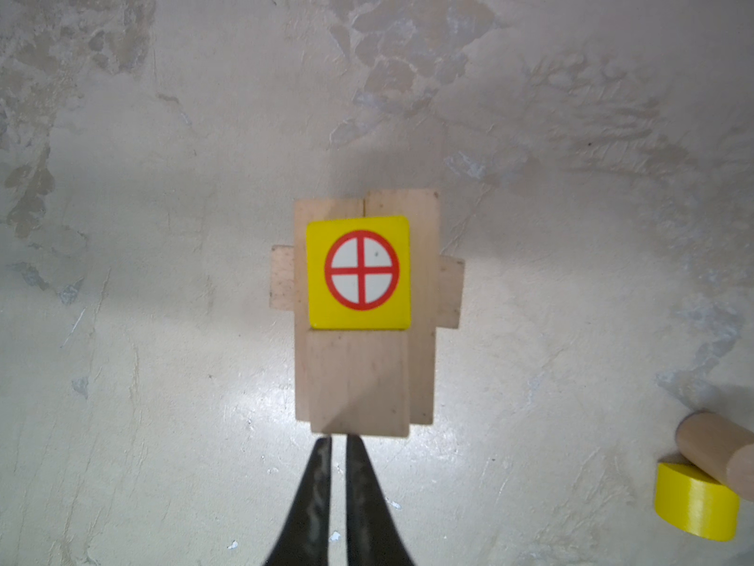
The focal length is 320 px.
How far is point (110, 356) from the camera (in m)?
0.250
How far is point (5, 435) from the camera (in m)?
0.274
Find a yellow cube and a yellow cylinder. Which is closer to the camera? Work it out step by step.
Yellow cube: at (358, 250), depth ≈ 8.8 cm
Yellow cylinder: at (700, 505), depth ≈ 17.4 cm
Compare the depths: 8.8 < 17.4
Closer: yellow cube
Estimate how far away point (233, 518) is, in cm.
24.1
